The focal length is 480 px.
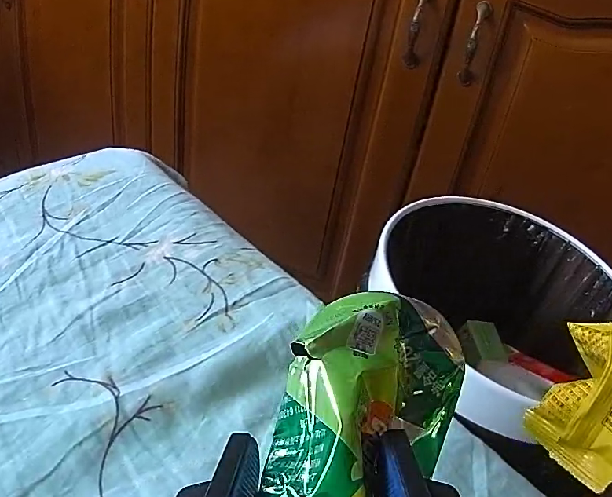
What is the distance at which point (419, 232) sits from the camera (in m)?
0.336

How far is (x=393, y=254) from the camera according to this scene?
0.306 m

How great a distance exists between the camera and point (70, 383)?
0.689ft

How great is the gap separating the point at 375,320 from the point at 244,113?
63.9cm

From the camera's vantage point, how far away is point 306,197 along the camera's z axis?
0.744 meters

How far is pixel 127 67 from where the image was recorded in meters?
0.757

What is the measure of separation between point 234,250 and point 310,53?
41.7 cm

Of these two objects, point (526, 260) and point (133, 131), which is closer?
point (526, 260)

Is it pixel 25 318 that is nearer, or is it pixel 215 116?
pixel 25 318

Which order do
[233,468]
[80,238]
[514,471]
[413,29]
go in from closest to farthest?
1. [233,468]
2. [514,471]
3. [80,238]
4. [413,29]

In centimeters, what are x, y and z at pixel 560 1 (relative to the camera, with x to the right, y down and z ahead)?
(28.3, -29.4, 44.9)

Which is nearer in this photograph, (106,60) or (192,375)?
(192,375)

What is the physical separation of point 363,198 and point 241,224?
234 millimetres

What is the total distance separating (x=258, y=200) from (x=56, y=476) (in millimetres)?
641

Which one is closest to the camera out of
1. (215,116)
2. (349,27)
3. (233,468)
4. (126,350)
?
(233,468)

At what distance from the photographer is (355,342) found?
0.119m

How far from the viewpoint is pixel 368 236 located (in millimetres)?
729

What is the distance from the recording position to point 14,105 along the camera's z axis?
938 millimetres

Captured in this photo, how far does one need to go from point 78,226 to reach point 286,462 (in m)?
0.263

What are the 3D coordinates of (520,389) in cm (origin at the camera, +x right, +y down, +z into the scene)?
(15.9, 10.0, 32.2)

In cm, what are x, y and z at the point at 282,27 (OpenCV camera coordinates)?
(-3.2, -30.3, 61.5)

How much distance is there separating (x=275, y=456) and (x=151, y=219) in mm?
242

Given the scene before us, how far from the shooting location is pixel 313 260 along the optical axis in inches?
31.43
